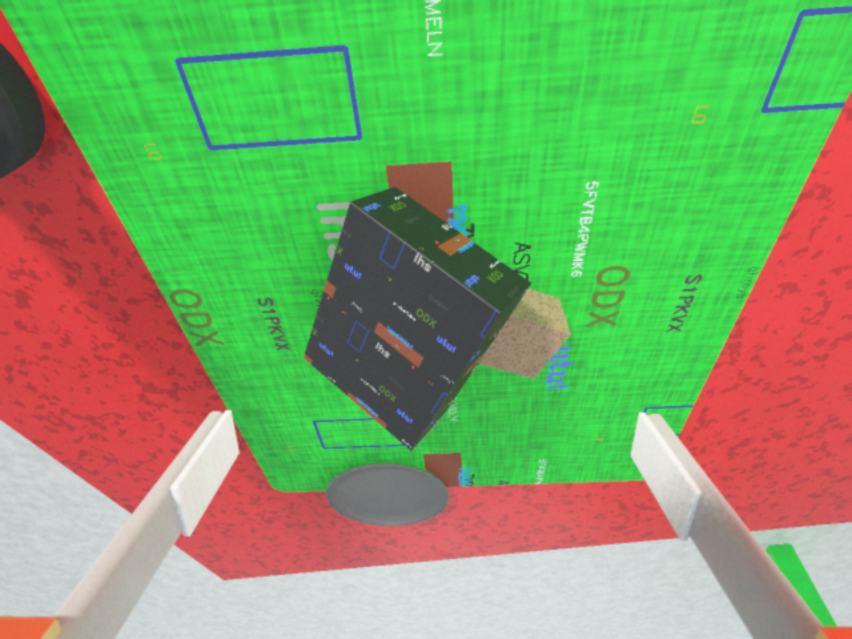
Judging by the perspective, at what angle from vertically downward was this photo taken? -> 42°
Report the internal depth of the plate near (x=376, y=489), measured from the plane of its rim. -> 0.3 inches
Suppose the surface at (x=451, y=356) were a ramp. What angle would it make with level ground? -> 35°
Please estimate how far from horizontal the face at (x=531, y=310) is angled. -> 90°
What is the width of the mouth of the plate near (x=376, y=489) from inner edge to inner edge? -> 5.2 inches
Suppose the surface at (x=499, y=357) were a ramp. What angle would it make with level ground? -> 0°
